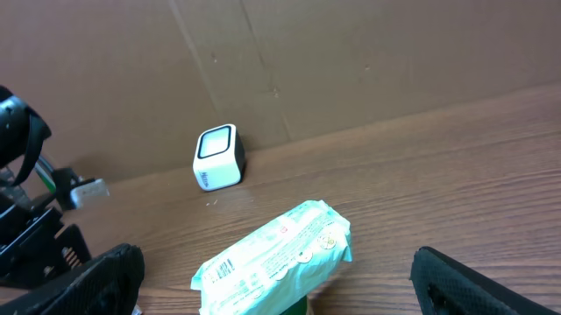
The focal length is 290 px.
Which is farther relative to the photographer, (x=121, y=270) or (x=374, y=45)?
(x=374, y=45)

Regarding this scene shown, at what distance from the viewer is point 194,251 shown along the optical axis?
41.7 centimetres

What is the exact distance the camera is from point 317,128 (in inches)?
24.60

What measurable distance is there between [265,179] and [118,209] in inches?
14.33

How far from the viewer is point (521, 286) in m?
0.231

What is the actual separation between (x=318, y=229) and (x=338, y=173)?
0.260 meters

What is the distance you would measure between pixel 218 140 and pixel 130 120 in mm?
298

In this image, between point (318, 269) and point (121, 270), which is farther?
point (318, 269)

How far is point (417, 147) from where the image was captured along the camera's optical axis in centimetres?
45.8

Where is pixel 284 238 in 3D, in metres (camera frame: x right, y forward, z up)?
(0.005, 0.218, -0.063)

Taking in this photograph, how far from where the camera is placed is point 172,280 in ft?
1.239

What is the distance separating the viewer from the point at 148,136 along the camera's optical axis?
733mm

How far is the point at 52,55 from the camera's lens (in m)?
0.673

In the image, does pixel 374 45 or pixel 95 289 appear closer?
pixel 95 289

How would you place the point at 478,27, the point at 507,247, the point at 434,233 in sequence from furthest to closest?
the point at 478,27 > the point at 434,233 > the point at 507,247

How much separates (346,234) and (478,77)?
1.560 feet

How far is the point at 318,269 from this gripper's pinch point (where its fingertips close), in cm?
12.5

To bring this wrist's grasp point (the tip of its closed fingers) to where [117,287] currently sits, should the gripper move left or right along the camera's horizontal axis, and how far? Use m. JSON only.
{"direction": "left", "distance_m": 0.047}

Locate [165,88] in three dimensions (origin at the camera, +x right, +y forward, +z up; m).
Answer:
(-0.260, 0.654, 0.156)

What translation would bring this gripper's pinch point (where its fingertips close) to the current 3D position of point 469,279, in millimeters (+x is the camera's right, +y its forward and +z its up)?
(47, -26, 5)

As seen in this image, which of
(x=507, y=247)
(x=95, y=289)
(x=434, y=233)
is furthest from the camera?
(x=434, y=233)

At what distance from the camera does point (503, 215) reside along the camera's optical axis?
29.4 cm

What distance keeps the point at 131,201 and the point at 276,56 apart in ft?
1.525

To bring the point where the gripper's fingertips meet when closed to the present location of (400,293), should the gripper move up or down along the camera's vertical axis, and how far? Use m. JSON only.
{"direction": "down", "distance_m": 0.091}

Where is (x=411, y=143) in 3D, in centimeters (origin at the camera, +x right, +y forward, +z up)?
(22.3, 47.4, 2.1)

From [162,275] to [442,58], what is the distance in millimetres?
586

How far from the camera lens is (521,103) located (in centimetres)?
47.0
